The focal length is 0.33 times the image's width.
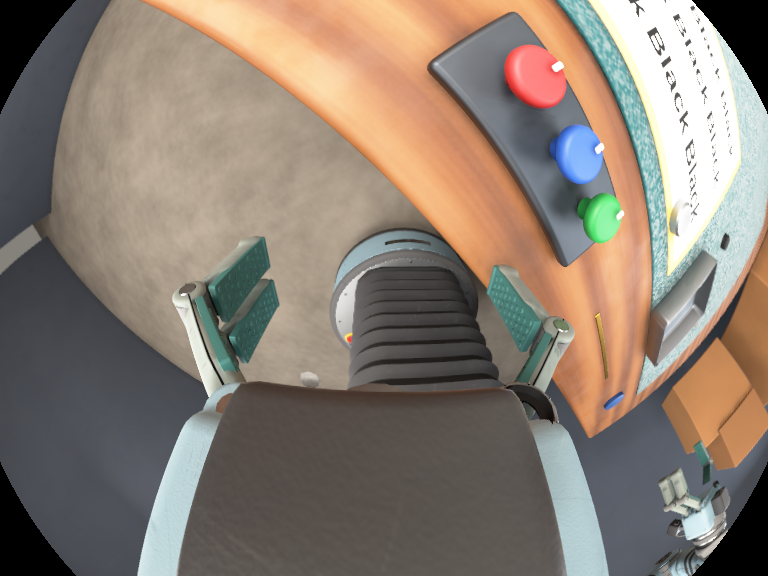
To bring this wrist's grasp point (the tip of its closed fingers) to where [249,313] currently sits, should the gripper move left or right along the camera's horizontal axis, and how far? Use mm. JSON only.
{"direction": "left", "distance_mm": 62}

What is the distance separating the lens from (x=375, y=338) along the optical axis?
496mm

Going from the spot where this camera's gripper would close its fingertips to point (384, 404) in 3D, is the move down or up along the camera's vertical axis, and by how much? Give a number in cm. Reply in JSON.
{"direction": "down", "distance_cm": 1.8}

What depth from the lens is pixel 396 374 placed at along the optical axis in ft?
1.38

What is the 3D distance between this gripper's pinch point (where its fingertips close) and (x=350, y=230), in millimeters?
800

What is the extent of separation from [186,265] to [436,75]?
4.193 feet

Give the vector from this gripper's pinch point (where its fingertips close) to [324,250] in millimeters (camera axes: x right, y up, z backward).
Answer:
(-224, 135, -806)

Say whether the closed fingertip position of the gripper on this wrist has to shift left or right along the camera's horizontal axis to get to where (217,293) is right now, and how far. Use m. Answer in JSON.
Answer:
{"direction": "left", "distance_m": 0.062}

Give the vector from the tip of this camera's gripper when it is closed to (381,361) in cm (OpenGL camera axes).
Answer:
(-0.3, -13.9, -31.0)

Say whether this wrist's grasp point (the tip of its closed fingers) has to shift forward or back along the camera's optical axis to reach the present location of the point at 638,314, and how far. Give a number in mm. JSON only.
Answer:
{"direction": "forward", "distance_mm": 47}

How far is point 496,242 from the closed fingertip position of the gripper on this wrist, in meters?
0.07

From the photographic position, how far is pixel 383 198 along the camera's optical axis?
32.89 inches

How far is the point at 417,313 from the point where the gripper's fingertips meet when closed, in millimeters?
426

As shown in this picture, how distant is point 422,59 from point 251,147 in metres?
0.87

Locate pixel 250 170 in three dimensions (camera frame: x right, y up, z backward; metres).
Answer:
(-0.471, 0.414, -0.744)

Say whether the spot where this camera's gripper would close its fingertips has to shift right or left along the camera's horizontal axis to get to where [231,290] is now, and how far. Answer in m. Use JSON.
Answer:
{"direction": "left", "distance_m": 0.061}

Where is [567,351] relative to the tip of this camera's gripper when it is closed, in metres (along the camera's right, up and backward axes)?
(0.181, -0.069, -0.066)

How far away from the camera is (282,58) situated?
7.6 centimetres

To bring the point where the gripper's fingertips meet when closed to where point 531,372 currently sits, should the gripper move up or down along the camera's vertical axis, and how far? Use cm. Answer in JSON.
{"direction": "down", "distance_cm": 3.4}

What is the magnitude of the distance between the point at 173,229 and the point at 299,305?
2.286ft
